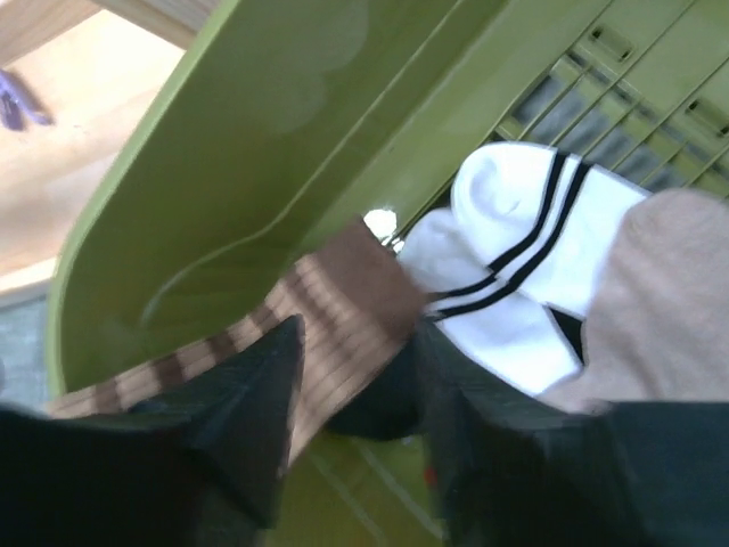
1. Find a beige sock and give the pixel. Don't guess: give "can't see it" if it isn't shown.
(672, 296)
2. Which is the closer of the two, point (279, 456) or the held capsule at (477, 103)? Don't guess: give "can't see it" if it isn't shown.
can't see it
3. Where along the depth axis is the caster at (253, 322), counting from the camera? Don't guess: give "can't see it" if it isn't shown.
can't see it
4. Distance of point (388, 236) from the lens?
277 mm.
